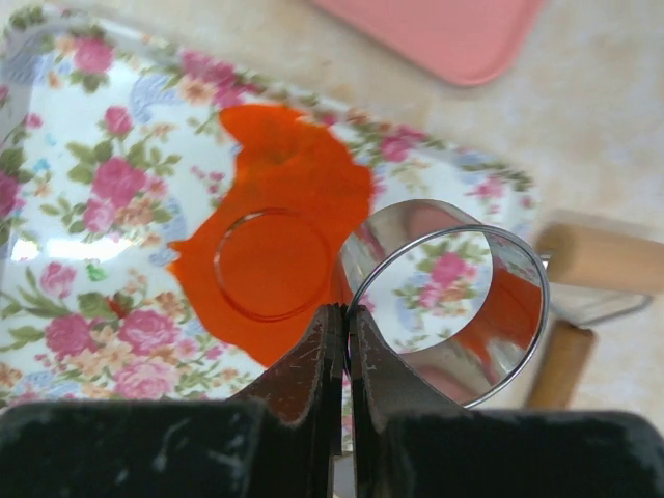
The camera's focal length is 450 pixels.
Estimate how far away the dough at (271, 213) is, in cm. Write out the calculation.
Real size ≈ 13.8 cm
Edge pixels: (218, 338), (311, 123)
Apparent size = sqrt((311 - 218)^2 + (338 - 123)^2) = 234 px
Depth = focal length * real size / apparent size = 450 * 13.8 / 234 = 26.5 cm
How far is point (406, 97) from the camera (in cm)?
26.2
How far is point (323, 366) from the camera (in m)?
0.091
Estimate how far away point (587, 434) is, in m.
0.033
